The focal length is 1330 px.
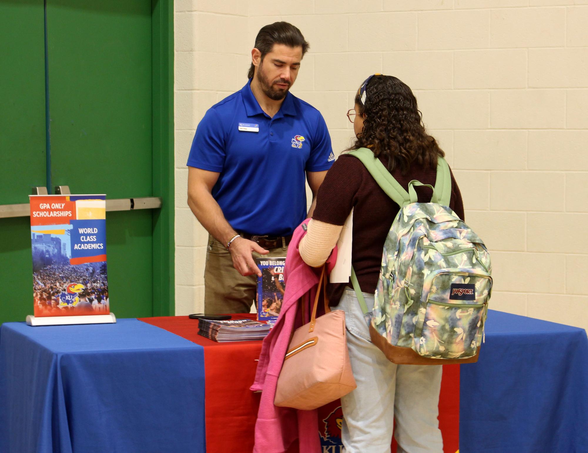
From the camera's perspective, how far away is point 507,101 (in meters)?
7.24

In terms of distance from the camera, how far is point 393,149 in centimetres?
359

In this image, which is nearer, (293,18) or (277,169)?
(277,169)

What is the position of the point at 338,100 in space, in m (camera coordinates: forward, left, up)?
(7.70, -0.26, 0.73)

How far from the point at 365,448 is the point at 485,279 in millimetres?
607

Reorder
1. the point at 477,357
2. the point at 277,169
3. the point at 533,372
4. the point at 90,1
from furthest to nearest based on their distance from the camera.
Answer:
the point at 90,1, the point at 277,169, the point at 533,372, the point at 477,357

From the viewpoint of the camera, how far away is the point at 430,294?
10.7ft

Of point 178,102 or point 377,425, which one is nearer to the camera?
point 377,425

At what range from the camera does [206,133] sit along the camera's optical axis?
5348 mm

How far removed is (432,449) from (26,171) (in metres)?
3.32

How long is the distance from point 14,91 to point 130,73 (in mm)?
1191

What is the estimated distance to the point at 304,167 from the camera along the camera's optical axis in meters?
5.76

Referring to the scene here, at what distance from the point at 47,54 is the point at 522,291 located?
286 centimetres

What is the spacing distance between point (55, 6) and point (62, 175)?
85 cm

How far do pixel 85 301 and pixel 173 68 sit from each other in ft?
11.0

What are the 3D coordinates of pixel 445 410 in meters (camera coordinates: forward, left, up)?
(4.32, -0.49, -0.59)

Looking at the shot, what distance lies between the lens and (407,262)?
335cm

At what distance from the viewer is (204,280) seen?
6.02 m

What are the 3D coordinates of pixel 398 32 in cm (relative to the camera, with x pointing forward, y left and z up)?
(746, -58, 108)

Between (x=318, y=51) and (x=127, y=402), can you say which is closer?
(x=127, y=402)

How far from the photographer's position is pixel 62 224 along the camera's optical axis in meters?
4.27

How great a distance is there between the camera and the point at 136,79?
752 centimetres

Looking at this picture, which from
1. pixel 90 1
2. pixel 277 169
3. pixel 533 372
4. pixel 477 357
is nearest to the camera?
pixel 477 357
